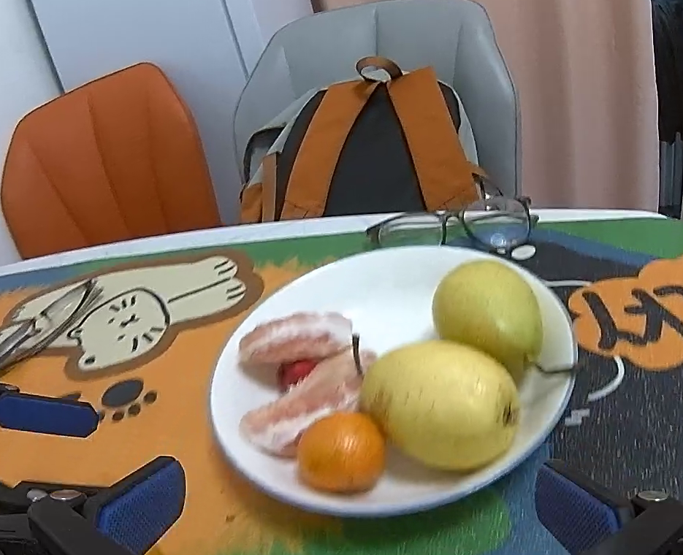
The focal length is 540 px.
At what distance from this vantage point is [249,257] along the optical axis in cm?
50.7

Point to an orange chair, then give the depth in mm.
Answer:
[109, 156], 1095 mm

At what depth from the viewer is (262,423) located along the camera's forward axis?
27.4 cm

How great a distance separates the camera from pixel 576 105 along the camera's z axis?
133.9 cm

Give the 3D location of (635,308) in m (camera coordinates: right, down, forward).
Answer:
(0.197, 0.017, 0.329)

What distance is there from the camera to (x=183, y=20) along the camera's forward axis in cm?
101.9

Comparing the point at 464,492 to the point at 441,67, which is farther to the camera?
the point at 441,67

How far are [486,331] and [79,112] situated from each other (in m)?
1.116

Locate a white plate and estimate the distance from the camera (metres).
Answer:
(387, 295), 0.367 metres

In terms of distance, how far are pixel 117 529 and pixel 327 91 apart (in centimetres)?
78.3

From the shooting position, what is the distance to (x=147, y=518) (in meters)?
0.102

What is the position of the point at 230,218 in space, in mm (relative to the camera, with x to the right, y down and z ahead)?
(-237, -128, 1150)

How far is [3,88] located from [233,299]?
996 mm

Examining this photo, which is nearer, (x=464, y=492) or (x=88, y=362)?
(x=464, y=492)

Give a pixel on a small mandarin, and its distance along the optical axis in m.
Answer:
[341, 452], 0.238 m

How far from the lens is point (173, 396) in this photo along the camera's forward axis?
366 mm

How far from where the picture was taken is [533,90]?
1372mm

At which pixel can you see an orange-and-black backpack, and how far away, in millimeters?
(372,149), 729 millimeters

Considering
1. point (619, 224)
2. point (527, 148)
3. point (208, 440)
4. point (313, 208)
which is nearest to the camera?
point (208, 440)

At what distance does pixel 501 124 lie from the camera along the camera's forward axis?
2.319ft

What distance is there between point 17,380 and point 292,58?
662 millimetres
